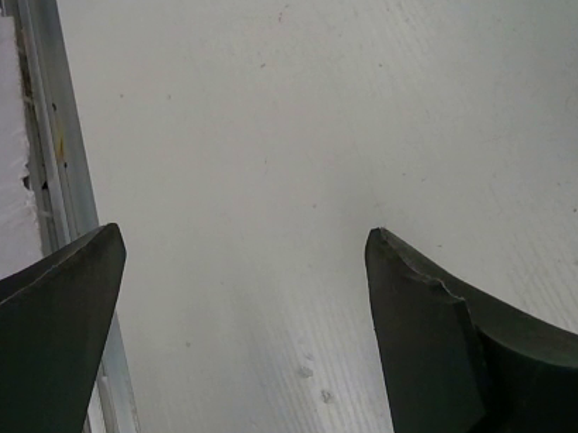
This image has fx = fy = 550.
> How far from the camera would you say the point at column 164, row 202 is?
33.1 cm
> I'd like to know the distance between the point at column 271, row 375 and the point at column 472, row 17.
21.6 cm
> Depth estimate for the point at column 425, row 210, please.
27.9 cm
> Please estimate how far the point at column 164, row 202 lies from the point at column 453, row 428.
26.7 cm
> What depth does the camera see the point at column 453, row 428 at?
8.8 cm
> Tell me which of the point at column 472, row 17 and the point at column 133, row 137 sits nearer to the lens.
The point at column 472, row 17
